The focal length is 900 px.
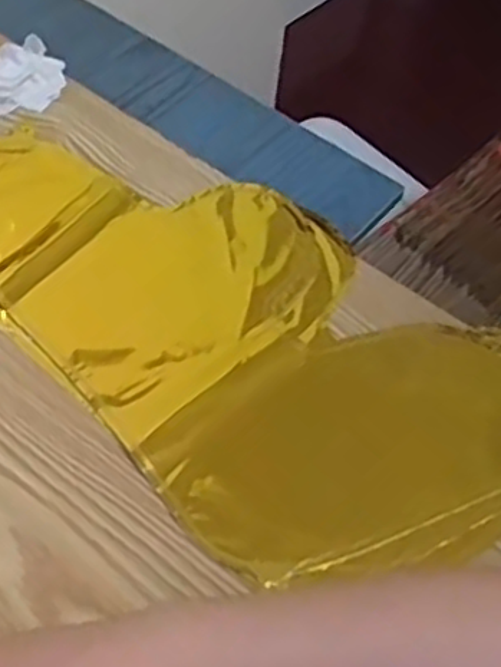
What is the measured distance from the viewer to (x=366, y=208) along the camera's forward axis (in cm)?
70.5

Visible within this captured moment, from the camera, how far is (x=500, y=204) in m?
1.013

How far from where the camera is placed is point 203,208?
607 millimetres

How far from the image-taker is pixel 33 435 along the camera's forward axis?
503 millimetres

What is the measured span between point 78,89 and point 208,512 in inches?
14.18

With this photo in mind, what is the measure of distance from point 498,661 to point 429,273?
0.570 metres

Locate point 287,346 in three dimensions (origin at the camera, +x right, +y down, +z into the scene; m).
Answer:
(0.023, 0.008, 0.555)

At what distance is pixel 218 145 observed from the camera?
2.423 feet

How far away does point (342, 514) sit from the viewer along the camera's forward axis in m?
0.497

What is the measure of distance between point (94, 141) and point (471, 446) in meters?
0.335

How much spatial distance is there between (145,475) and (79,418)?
5.2 cm

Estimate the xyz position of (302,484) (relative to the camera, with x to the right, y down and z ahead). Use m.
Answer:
(0.028, 0.082, 0.500)

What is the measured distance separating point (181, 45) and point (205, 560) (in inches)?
58.50

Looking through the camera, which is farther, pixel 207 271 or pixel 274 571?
pixel 207 271

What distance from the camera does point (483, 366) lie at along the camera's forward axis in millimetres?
545

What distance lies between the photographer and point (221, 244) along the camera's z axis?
1.928 feet

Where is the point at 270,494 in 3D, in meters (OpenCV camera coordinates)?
(0.011, 0.087, 0.498)

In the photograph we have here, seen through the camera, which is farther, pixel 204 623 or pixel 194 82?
pixel 194 82

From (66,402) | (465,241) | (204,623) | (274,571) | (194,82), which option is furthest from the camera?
(465,241)

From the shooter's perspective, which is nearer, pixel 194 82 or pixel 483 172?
pixel 194 82

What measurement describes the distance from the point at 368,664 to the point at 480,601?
5.7cm

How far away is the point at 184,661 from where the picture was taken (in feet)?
1.299

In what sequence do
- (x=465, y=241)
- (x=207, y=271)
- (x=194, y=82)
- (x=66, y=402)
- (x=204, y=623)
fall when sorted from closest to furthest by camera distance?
1. (x=204, y=623)
2. (x=66, y=402)
3. (x=207, y=271)
4. (x=194, y=82)
5. (x=465, y=241)
